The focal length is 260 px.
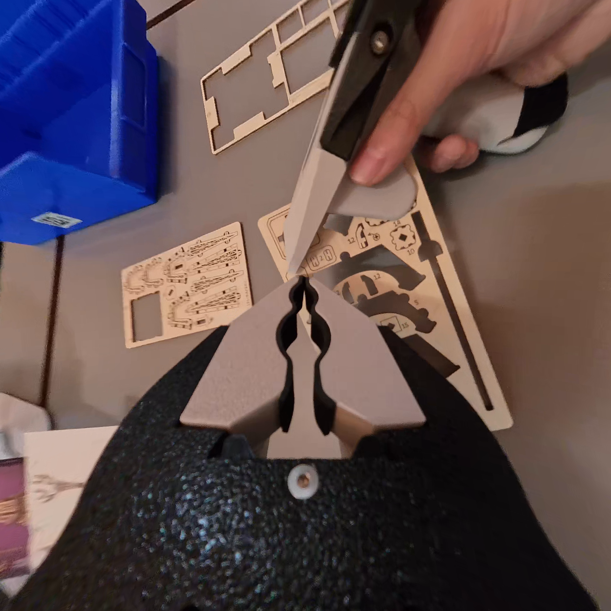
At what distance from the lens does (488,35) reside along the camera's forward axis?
0.10 m

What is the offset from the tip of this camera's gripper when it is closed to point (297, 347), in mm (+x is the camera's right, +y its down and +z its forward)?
(-7, 47, 50)

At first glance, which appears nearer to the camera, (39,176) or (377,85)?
(377,85)

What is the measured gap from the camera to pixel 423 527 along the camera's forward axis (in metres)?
0.04

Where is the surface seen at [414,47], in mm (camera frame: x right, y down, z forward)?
(43, -101, 101)

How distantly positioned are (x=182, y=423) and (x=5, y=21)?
1.575ft

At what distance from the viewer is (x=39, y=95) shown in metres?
0.34

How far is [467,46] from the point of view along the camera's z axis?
96mm

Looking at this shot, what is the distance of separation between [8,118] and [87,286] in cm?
29.6

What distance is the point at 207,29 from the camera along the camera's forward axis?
27.1 centimetres

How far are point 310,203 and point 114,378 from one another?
298mm

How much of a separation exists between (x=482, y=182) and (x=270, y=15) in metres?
0.25

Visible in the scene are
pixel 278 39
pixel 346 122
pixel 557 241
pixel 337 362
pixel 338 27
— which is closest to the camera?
pixel 337 362

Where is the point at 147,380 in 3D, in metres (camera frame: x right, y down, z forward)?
(-0.163, 0.077, 0.264)

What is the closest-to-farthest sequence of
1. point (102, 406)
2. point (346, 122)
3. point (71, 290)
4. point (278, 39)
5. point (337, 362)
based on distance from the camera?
point (337, 362) < point (346, 122) < point (278, 39) < point (102, 406) < point (71, 290)

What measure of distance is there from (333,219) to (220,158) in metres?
0.17

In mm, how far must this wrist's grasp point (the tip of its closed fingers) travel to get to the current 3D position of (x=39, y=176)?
242

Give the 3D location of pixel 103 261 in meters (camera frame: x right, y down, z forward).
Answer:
(-0.244, -0.053, 0.310)

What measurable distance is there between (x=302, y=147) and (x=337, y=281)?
122 millimetres

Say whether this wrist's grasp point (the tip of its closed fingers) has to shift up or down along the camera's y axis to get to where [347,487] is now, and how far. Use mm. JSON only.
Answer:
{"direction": "down", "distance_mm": 49}

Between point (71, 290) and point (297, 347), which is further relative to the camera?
point (71, 290)

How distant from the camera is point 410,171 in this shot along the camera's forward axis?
0.429 feet

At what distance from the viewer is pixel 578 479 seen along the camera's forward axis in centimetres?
13.4

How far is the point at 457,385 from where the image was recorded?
0.15 m

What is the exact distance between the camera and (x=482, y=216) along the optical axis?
0.16 meters

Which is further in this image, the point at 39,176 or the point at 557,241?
the point at 39,176

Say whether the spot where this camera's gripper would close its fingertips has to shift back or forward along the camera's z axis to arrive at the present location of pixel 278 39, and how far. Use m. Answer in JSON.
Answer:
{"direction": "forward", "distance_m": 0.077}
